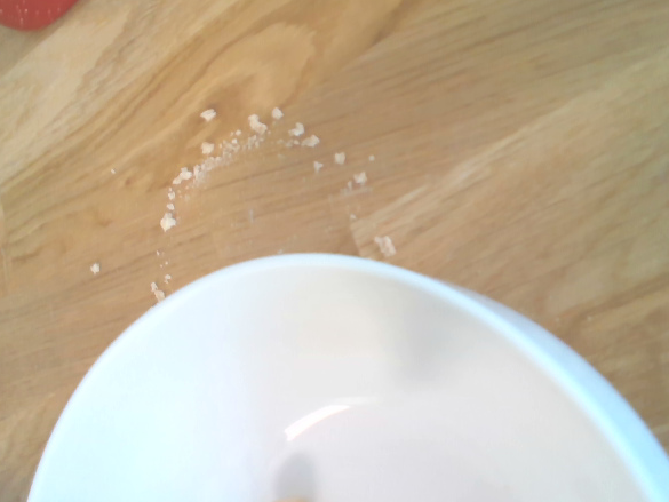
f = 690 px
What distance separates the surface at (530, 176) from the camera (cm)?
About 19.3 centimetres from the camera.
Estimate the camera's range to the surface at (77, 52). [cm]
It's 29.1 centimetres away.
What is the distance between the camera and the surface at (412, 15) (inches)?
It's about 8.6 inches away.
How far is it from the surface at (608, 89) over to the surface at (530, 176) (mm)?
Roughly 30 millimetres.
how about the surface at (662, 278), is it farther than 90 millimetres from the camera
yes
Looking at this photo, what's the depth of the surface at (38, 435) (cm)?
The surface at (38, 435) sits about 26.8 centimetres away.
